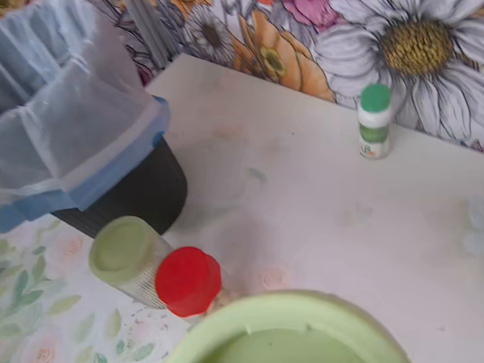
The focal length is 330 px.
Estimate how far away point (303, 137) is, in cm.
59.6
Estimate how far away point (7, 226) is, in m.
0.380
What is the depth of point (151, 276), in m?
0.400
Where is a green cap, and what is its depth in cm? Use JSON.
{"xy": [376, 96], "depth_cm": 46.2}
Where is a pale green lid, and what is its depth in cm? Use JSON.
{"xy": [121, 251], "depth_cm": 39.6}
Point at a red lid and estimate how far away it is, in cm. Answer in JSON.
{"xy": [188, 274], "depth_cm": 36.5}
